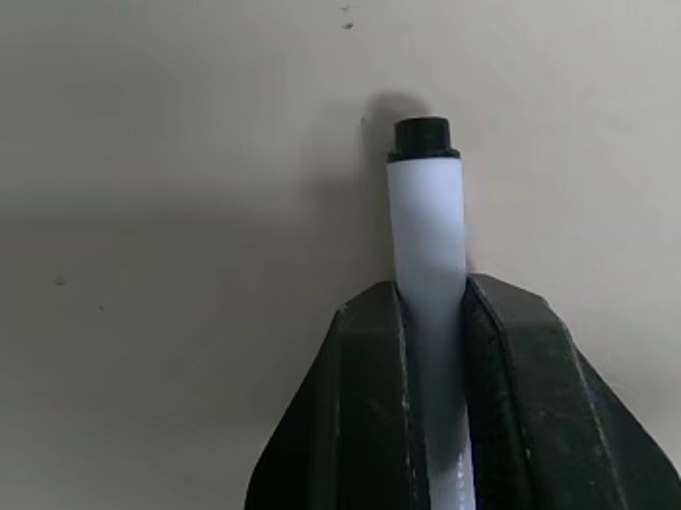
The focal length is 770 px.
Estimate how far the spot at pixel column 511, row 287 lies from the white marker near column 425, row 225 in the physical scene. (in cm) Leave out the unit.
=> 1.3
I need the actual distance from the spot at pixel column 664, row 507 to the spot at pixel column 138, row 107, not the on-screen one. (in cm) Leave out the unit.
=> 7.8
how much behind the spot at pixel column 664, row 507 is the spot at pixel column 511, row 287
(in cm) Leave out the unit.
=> 3.3
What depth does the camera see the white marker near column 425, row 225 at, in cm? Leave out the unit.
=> 9.5
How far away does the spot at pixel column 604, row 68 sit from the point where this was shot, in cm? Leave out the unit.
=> 10.2
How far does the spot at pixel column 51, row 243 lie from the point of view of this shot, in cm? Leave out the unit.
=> 10.2
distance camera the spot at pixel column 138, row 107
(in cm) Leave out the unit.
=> 10.1
